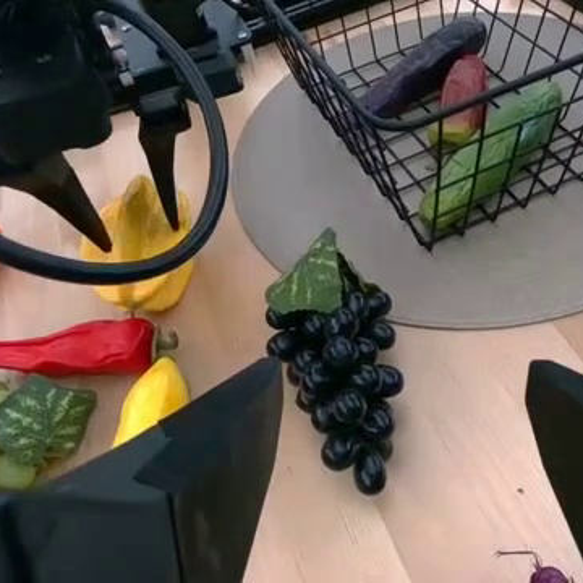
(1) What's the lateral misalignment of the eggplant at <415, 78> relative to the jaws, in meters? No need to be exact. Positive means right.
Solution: +0.04
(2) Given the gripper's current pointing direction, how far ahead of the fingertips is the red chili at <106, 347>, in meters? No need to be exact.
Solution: 0.18
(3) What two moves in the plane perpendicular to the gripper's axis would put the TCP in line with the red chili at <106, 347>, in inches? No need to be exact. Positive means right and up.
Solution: [-6, -3]
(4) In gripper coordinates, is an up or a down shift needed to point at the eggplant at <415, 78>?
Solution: up
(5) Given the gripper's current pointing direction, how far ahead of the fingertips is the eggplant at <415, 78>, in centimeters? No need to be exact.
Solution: 39
